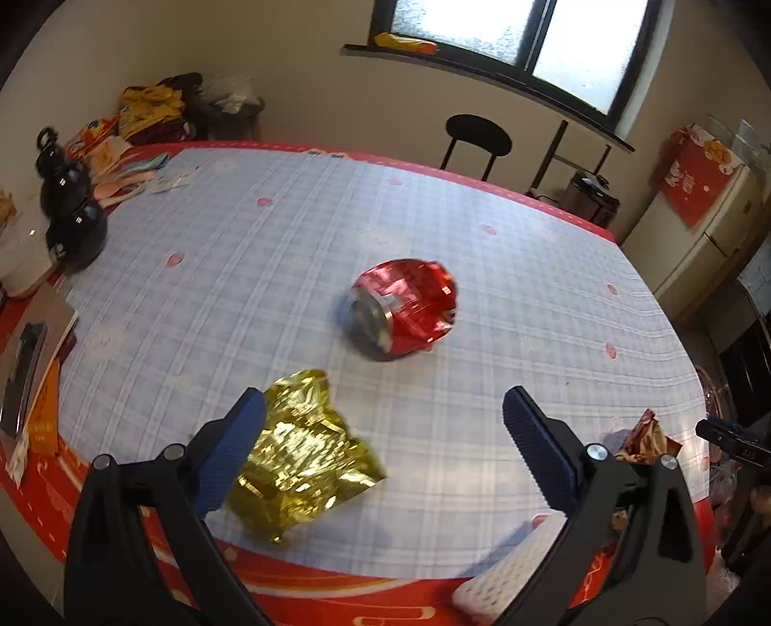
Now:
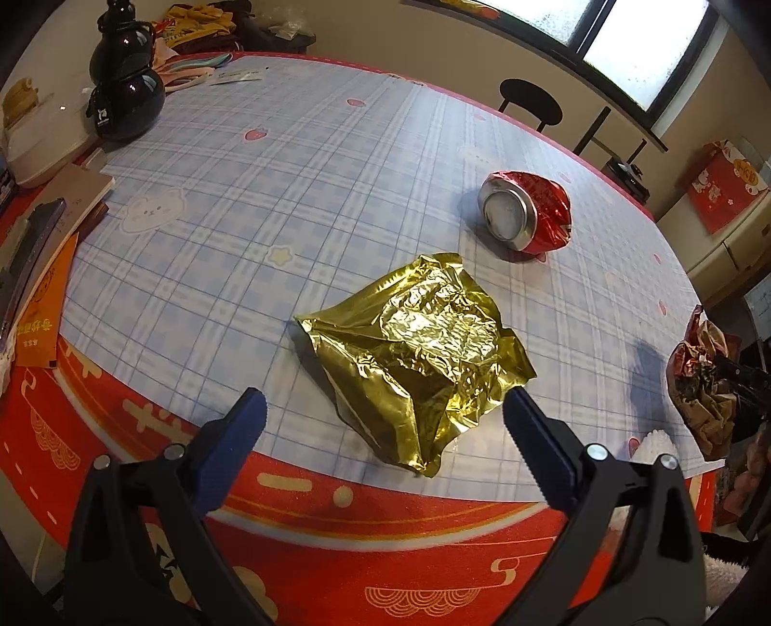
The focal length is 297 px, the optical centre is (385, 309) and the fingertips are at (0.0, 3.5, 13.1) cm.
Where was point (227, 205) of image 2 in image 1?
[152, 338]
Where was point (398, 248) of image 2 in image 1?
[271, 369]
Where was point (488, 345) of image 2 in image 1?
[332, 455]
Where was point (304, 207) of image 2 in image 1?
[203, 337]
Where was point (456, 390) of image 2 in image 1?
[288, 496]
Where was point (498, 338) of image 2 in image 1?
[346, 447]
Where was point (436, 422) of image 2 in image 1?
[278, 514]
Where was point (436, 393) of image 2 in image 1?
[275, 496]
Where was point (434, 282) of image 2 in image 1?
[284, 405]
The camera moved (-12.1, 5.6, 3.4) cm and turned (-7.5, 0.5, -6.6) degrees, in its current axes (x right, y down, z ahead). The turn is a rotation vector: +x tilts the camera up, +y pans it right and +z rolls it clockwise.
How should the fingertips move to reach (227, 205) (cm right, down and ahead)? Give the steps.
Same point in image 1: (152, 338)
Lens distortion: too large to triangulate
Depth by eye ~ 20.7 cm
Right of the camera ~ -12.9 cm
Down from the camera ~ -8.5 cm
Offset = (right, down, depth) - fingertips = (-12.9, -8.5, 20.7) - (0.0, 3.5, 13.1) = (-12.9, -12.0, 7.6) cm
Between the fingers? no
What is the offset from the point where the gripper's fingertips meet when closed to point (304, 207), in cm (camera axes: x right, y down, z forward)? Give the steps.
Same point in image 1: (203, 337)
Lens distortion: too large to triangulate
Depth by eye ~ 22.3 cm
Right of the camera ~ -6.5 cm
Down from the camera ~ -8.2 cm
Offset = (right, down, depth) - fingertips = (-6.5, -8.2, 22.3) - (0.0, 3.5, 13.1) = (-6.5, -11.7, 9.2) cm
Between the fingers? no
